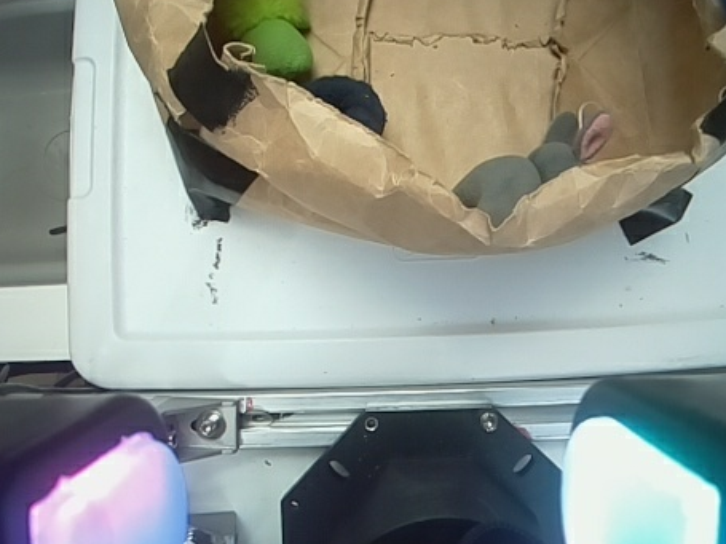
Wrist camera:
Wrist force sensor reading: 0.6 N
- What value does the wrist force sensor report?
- 0.6 N
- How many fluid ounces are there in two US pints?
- There are 32 US fluid ounces in two US pints.
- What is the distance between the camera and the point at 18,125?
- ~369 mm
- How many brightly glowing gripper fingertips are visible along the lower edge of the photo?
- Two brightly glowing gripper fingertips are visible.
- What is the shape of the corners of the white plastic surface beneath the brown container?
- The visible corner of the white plastic surface is rounded.
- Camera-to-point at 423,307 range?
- ~284 mm
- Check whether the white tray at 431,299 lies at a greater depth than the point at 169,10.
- yes
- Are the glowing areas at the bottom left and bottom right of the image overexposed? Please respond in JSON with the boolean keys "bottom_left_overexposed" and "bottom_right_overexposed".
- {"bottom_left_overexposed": true, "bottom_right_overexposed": true}
